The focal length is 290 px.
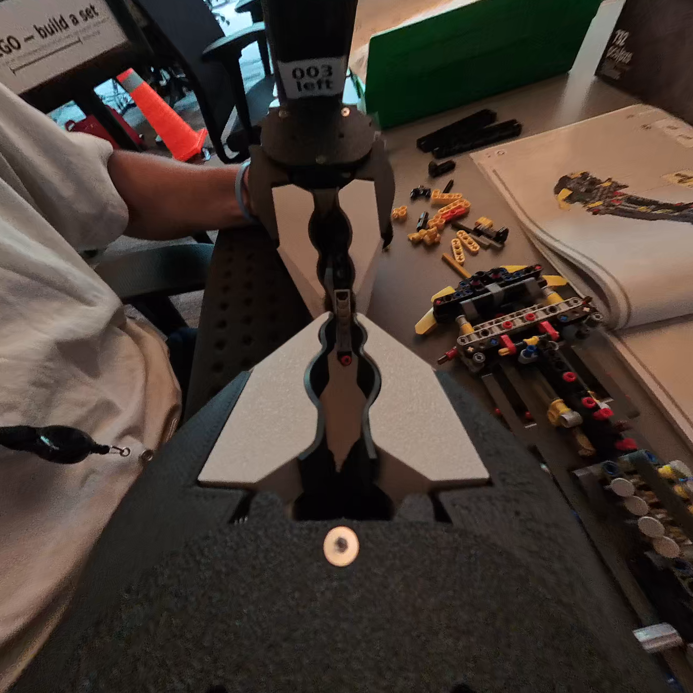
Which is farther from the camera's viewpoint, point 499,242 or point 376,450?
point 499,242

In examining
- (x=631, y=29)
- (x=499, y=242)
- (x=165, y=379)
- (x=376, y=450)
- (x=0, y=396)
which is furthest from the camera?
(x=631, y=29)

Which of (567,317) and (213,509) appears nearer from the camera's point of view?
(213,509)

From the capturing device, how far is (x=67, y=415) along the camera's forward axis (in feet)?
0.72

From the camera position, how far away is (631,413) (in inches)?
6.85

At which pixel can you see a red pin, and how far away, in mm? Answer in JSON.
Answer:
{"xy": [345, 360], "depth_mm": 157}

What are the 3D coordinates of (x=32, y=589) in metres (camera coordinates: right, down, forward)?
(-0.193, 0.149, 0.179)

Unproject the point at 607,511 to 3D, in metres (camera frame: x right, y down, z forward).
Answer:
(0.138, 0.087, 0.154)

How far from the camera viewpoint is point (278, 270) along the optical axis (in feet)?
0.94

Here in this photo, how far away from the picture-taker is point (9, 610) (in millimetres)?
171

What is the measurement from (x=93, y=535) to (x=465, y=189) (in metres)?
0.45

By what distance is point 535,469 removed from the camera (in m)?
0.07

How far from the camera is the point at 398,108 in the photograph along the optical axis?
40.1 cm

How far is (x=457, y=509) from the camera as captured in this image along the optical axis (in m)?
0.06

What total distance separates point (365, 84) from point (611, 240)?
344 mm

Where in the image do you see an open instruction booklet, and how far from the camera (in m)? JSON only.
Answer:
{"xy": [600, 232], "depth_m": 0.238}

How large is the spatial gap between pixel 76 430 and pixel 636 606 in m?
0.34

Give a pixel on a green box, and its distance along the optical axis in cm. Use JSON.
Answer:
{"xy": [469, 56], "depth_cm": 36.1}

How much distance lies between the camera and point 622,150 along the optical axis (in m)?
0.30

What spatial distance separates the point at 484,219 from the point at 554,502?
11.35 inches
